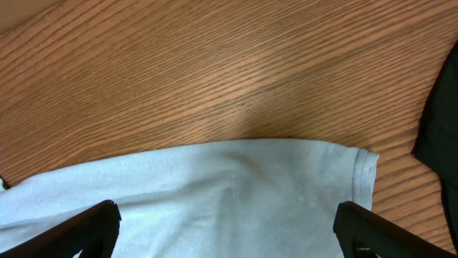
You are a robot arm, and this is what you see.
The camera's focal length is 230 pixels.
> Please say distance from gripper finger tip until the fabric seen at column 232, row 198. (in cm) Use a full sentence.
The fabric seen at column 232, row 198 is located 13.5 cm from the end effector's fingertips.
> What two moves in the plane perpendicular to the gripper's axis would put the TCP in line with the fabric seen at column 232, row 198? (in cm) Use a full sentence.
The in-plane displacement from the gripper axis to the fabric seen at column 232, row 198 amounts to 0.5 cm to the right and 8.4 cm down.
